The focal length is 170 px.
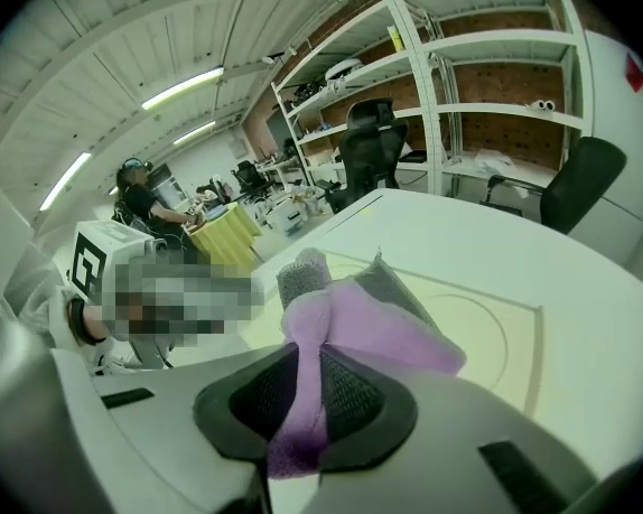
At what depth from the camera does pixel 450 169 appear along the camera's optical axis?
1005 millimetres

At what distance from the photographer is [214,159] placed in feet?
15.13

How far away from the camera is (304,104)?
165.9cm

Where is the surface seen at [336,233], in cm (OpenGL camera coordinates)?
(3.5, 5.5, -39.1)

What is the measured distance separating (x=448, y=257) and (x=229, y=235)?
1610 mm

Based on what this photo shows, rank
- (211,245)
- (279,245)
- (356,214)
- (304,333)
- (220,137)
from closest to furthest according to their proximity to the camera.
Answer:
(304,333) → (356,214) → (211,245) → (279,245) → (220,137)

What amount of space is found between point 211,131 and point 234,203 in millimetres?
5211

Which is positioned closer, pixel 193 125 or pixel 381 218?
pixel 381 218

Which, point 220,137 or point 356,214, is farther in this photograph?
point 220,137

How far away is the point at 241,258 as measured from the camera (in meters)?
1.56

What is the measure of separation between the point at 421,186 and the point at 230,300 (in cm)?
223.1

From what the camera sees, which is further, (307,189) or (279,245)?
(307,189)

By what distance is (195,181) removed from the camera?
453.7 cm

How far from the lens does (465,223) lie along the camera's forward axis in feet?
0.95

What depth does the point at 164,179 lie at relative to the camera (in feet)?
13.20

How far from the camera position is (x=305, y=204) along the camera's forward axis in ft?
7.86

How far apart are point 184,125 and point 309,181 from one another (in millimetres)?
3952

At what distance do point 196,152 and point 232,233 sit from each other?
5360 mm

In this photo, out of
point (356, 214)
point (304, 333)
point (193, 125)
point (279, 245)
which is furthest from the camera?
point (193, 125)

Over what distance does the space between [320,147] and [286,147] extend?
36.79 inches

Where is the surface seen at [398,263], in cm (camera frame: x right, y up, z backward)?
(12.9, -1.1, -27.2)

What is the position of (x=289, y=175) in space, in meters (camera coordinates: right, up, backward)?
(-0.771, 2.035, -3.907)

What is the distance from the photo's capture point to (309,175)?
9.310 feet
